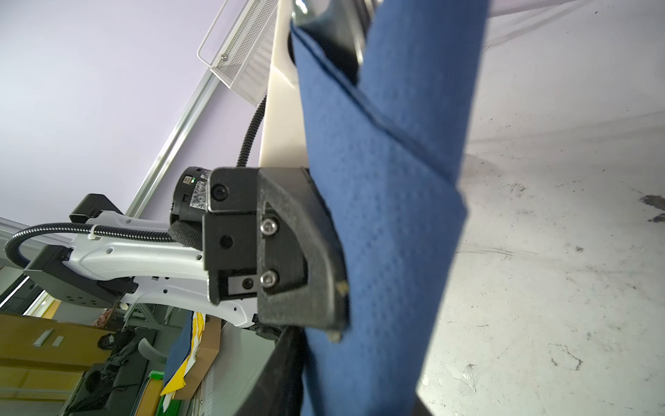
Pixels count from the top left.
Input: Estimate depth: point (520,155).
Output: 347 mm
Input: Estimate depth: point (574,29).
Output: 370 mm
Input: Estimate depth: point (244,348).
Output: 641 mm
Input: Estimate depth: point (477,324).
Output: 297 mm
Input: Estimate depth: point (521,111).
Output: 375 mm
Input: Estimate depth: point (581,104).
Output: 318 mm
